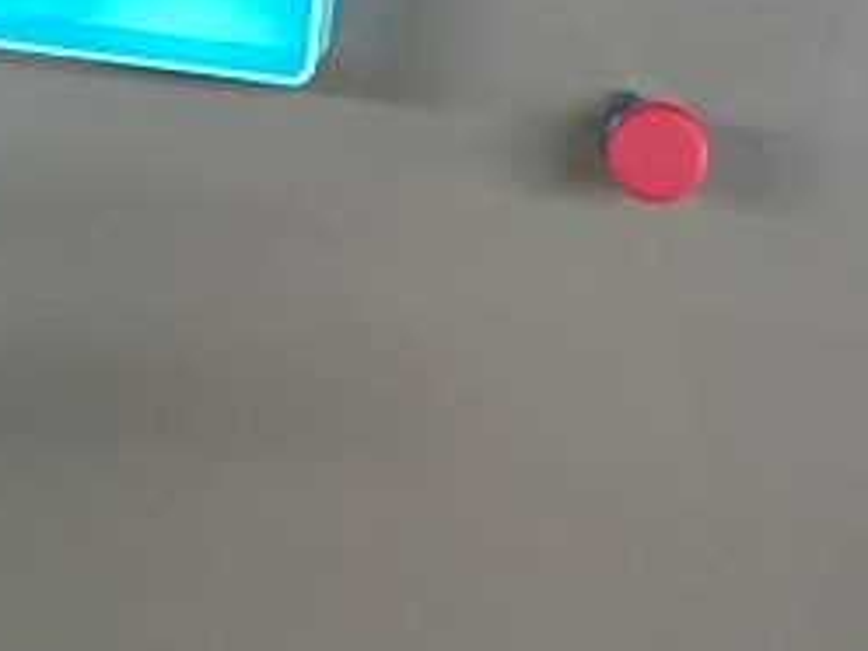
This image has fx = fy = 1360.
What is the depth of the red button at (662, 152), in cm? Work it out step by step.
Actual size ≈ 3.9 cm
Endpoints: (607, 152), (708, 152)
Size in the image = 708 - 607 = 101 px
Depth = focal length × actual size / size in the image = 1360 × 3.9 / 101 = 52.5 cm
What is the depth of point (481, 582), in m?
0.624
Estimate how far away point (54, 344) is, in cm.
60.5
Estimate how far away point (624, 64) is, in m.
0.590
